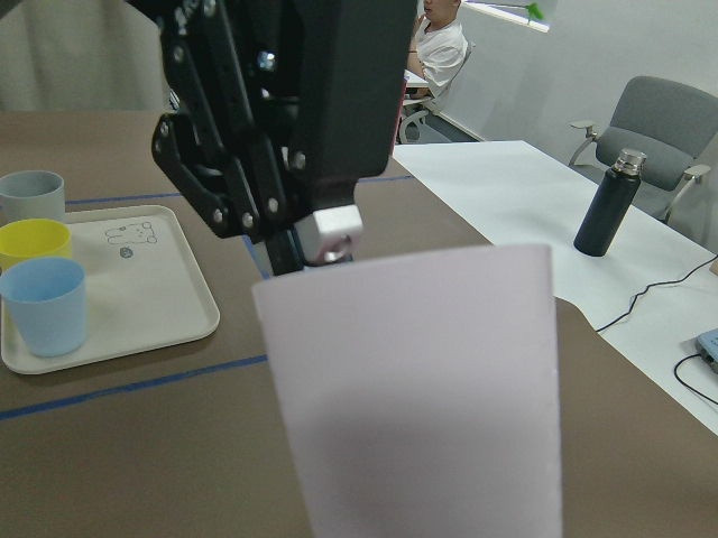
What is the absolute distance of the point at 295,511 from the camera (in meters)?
0.447

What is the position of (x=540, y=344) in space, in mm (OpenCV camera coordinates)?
(50, 21, 143)

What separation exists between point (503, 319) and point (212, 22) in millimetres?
147

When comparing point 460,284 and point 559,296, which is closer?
point 460,284

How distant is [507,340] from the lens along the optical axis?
0.138m

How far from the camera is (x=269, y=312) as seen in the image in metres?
0.140

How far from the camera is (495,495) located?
14.6 cm

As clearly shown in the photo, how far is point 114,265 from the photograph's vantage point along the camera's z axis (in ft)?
2.242

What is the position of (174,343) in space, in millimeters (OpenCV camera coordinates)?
(-208, 85, 580)

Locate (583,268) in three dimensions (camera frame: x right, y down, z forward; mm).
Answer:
(463, 2, 1074)

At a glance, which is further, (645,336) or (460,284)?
(645,336)

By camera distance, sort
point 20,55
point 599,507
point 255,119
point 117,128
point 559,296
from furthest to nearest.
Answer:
point 20,55 → point 117,128 → point 559,296 → point 599,507 → point 255,119

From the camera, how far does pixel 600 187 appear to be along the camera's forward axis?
107.0 cm

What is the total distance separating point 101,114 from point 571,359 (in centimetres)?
101.5

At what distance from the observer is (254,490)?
456 mm

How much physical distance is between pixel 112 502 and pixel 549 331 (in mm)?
422

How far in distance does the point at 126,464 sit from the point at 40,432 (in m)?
0.088

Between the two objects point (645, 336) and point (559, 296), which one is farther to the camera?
point (559, 296)

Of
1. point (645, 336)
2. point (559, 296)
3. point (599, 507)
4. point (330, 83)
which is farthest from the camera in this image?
point (559, 296)

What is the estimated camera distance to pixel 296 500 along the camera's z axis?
45.5cm

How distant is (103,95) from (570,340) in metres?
1.543

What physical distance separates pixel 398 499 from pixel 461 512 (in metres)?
0.018

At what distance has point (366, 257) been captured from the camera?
792mm
